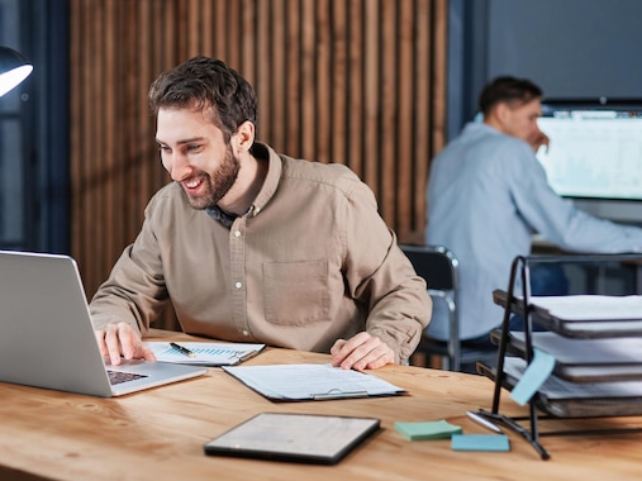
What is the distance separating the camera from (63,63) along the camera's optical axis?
602 cm

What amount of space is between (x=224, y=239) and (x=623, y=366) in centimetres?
120

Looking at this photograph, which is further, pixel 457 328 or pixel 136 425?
pixel 457 328

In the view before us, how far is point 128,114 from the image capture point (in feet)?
19.8

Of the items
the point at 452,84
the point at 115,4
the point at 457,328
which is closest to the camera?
the point at 457,328

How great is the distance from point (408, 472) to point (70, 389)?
717 millimetres

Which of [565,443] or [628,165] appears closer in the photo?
[565,443]

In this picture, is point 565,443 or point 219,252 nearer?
point 565,443

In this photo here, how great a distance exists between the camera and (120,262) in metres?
2.72

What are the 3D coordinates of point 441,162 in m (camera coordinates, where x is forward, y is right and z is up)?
(4.32, 0.46, 0.30)

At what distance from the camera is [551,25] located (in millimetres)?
5138

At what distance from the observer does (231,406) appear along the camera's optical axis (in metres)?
1.85

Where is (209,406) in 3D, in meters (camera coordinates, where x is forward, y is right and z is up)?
(1.85, -0.18, -0.27)

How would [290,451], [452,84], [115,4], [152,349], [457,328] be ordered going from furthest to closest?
[115,4]
[452,84]
[457,328]
[152,349]
[290,451]

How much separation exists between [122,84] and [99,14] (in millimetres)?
382

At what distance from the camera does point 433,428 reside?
5.50 feet

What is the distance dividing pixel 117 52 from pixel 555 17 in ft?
7.68

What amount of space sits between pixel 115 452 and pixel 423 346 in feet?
8.47

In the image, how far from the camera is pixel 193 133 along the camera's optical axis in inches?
99.5

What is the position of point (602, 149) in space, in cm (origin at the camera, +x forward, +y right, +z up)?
(461, 114, 37)

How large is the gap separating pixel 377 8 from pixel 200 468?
396cm

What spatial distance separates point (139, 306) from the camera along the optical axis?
266cm

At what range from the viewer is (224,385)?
2006 mm
